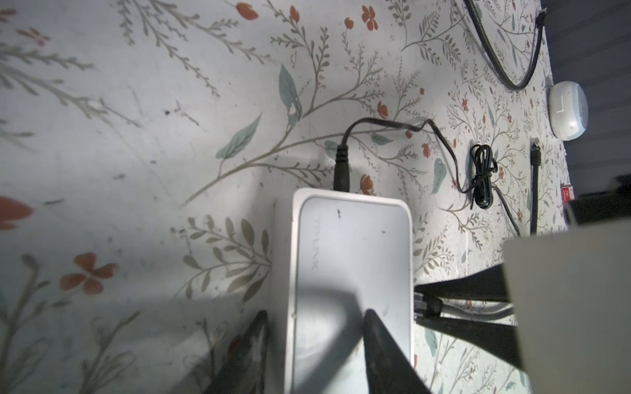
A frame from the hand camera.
* **foreground pick, the black power lead at (341, 166) vs the point at (478, 219):** the black power lead at (341, 166)
* **the point at (501, 333) depth (from camera):** 0.100 m
* **the point at (220, 238) distance from lens:** 0.091 m
* **the point at (136, 54) z distance from camera:** 0.080 m
